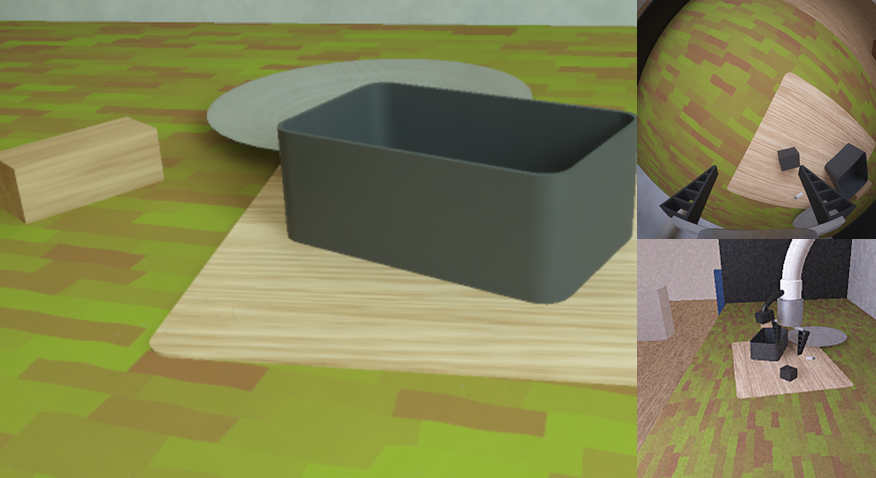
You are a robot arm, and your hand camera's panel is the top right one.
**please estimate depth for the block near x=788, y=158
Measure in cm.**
20.5 cm

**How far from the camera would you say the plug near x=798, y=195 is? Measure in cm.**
25.5 cm

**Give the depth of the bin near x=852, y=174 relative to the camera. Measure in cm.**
25.2 cm

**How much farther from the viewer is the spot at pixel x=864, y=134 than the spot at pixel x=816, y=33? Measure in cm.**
4.2 cm

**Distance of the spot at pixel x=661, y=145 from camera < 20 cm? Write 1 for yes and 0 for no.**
0

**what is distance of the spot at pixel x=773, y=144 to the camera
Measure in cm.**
23.4 cm

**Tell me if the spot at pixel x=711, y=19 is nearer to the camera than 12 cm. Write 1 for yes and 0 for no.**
0

